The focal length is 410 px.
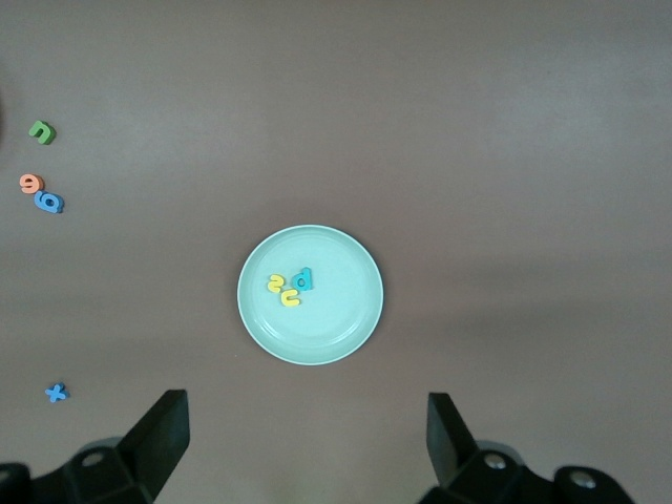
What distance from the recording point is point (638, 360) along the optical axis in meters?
0.604

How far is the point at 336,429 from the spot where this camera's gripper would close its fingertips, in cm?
50.2

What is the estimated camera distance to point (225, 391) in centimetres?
60.7

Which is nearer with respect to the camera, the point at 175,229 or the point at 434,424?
the point at 434,424

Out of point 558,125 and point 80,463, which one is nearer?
point 80,463

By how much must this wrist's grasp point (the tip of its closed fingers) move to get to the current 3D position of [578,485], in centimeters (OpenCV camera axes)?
(6.6, -0.6, -7.0)

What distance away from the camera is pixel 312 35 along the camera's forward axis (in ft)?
1.701

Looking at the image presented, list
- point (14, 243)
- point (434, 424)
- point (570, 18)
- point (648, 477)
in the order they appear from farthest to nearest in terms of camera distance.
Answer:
point (648, 477) → point (14, 243) → point (570, 18) → point (434, 424)

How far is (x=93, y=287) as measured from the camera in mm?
575

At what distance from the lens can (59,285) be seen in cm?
57.4

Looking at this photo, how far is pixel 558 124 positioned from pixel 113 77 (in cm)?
59.1

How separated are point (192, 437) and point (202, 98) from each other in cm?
49.7

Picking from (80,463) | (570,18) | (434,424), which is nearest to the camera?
(80,463)

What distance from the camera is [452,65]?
1.730ft

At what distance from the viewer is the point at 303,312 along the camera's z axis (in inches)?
22.82

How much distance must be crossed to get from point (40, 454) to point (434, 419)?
2.414ft

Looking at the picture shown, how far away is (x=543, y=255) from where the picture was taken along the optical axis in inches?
22.61

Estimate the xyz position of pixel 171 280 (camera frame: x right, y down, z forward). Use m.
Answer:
(-0.237, 0.039, 0.575)

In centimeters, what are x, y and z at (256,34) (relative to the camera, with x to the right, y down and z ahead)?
(-10.5, -28.2, 51.7)

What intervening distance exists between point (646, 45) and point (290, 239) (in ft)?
1.747

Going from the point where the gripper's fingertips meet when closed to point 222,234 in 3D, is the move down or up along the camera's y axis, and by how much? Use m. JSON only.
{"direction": "up", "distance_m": 0.086}

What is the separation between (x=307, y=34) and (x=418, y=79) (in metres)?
0.155

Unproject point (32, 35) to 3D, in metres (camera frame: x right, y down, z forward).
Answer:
(-0.391, -0.279, 0.514)

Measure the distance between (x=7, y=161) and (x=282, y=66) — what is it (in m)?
0.391

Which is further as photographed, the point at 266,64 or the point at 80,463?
the point at 266,64

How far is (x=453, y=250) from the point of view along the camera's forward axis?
571 mm

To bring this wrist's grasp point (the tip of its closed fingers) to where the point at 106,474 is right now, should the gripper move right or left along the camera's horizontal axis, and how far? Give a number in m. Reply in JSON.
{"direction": "left", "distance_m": 0.047}
